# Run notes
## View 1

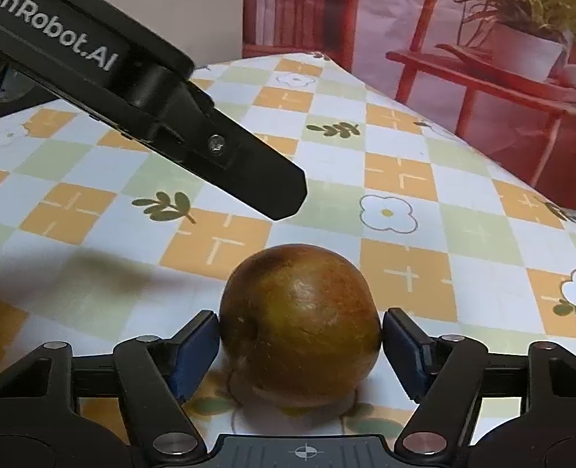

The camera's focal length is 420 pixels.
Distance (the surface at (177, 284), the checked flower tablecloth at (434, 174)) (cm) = 21.3
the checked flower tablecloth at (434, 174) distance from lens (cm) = 32.0
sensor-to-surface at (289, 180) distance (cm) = 12.8
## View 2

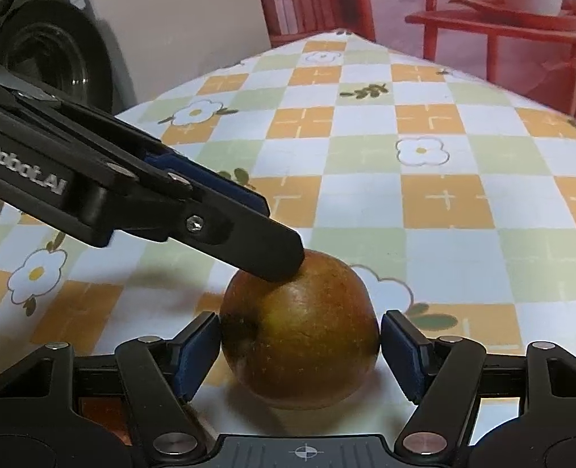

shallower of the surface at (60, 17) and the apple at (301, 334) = apple at (301, 334)
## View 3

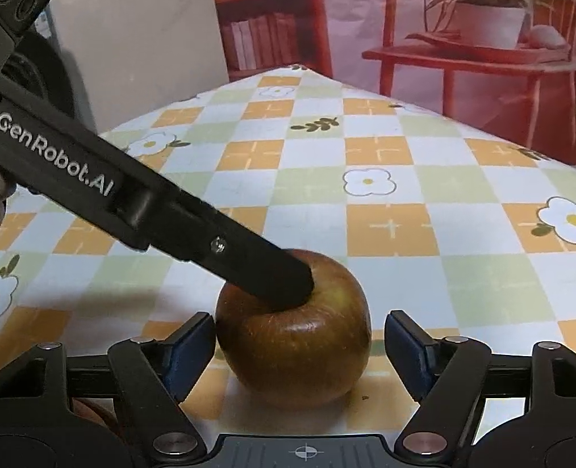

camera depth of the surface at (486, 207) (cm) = 27.0
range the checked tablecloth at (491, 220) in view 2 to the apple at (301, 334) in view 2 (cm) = 16.5
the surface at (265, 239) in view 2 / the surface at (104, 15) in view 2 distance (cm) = 132.3
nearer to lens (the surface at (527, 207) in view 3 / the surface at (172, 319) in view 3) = surface at (172, 319) in view 3
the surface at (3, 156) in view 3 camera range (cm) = 8.3
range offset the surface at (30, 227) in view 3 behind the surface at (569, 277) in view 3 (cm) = 11.9
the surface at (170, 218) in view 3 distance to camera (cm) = 10.6
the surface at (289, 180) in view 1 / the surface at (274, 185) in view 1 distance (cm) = 0.5
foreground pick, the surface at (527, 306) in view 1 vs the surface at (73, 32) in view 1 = surface at (73, 32) in view 1
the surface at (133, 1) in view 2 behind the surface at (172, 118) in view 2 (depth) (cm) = 64.8
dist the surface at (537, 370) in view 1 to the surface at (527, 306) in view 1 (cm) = 17.0
